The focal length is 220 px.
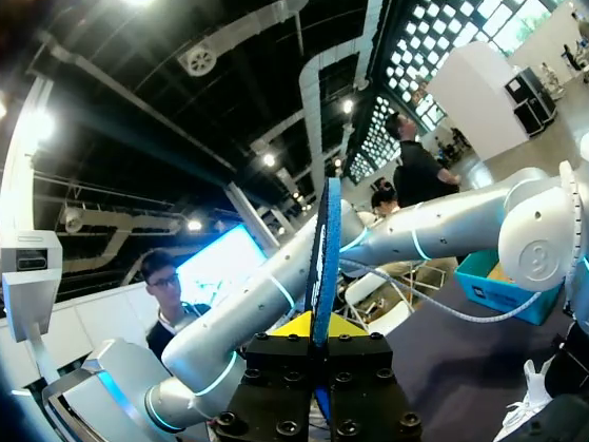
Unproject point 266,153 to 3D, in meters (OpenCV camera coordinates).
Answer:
(-0.935, -2.143, 6.825)

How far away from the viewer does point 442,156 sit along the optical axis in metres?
6.069

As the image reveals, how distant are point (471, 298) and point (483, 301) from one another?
0.076 metres

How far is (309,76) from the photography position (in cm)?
495.5

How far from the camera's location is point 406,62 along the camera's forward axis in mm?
4796

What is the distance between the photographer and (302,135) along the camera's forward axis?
7195mm

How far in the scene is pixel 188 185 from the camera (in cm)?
588.2

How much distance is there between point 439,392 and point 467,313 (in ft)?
1.043

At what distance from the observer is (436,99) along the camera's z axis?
4445 mm

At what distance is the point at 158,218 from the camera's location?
593.8 centimetres

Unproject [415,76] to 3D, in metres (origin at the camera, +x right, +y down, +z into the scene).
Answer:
(3.443, -4.423, 4.874)

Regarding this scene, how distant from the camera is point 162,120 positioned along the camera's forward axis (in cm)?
389.6

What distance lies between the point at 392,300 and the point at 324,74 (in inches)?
227.08

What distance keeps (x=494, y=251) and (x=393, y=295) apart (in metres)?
2.286

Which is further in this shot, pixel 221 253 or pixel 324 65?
pixel 324 65

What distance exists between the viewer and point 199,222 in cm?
706.4

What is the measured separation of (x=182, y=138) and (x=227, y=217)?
3701 mm

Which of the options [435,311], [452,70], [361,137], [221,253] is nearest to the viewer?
[435,311]

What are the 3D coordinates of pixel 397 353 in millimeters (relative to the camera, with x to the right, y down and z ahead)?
(379, 505, 664)

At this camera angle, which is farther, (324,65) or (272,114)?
(272,114)

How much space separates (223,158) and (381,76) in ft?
19.654

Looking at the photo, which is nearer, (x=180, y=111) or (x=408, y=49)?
(x=180, y=111)

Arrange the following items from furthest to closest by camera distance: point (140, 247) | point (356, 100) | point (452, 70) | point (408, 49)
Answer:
point (356, 100)
point (140, 247)
point (408, 49)
point (452, 70)
